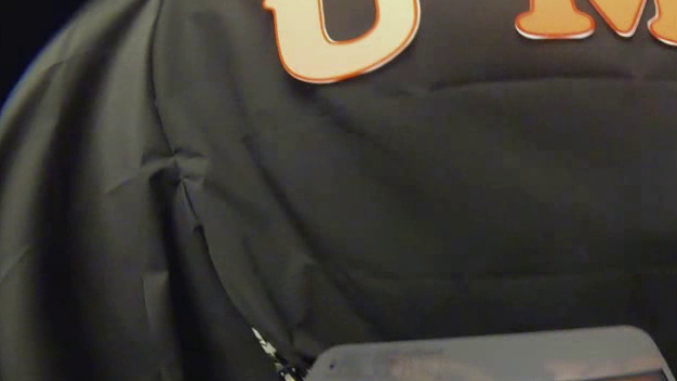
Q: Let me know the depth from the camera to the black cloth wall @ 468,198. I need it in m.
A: 0.596 m.
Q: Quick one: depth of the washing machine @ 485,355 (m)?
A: 0.301 m.
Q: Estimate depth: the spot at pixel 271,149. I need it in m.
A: 0.775 m.
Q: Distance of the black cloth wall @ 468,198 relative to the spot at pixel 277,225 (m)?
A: 0.445 m.
